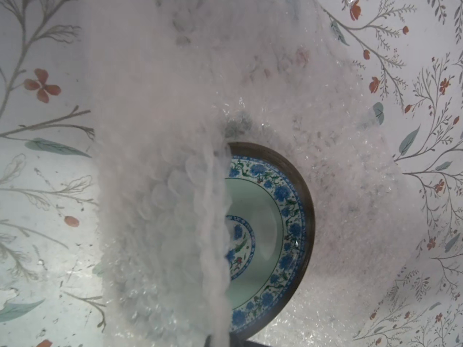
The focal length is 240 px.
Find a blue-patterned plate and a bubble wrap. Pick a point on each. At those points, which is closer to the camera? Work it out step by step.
Blue-patterned plate: pixel (270, 219), depth ~ 19.3 cm
Bubble wrap: pixel (212, 67), depth ~ 15.1 cm
Compare the depths: 15.1 < 19.3
Closer: bubble wrap
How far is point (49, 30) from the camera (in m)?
0.12
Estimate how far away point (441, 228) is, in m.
0.32
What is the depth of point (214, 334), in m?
0.09
